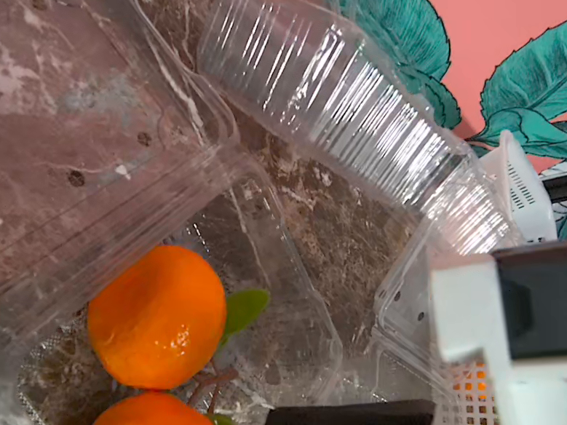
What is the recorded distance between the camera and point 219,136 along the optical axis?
328 millimetres

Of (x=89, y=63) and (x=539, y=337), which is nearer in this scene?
(x=539, y=337)

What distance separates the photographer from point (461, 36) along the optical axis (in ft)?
1.909

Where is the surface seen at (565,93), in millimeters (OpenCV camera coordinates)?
(353, -135, 649)

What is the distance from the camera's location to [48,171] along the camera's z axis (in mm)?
227

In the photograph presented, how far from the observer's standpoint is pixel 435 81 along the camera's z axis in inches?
25.29

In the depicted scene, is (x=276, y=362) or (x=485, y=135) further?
(x=485, y=135)

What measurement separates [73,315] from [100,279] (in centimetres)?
2.2

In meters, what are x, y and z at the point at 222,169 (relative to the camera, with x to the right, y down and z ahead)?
(-0.040, -0.024, 0.324)

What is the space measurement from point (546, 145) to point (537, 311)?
2.269ft

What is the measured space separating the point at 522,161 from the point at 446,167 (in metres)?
0.282

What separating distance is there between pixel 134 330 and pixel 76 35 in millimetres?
149

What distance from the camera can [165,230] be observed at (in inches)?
10.79

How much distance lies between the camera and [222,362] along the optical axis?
28.7 centimetres

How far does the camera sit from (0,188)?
207 mm

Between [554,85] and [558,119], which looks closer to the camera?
[554,85]

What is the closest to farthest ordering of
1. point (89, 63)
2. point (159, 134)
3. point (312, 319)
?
point (89, 63) < point (159, 134) < point (312, 319)

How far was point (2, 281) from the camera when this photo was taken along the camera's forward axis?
199 millimetres

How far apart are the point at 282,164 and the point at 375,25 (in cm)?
26.4

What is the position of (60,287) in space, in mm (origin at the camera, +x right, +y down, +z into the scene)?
(-102, 33, 218)

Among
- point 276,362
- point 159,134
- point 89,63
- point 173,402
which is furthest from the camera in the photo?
point 276,362

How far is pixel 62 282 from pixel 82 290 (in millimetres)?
10

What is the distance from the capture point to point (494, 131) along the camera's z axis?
2.361 feet
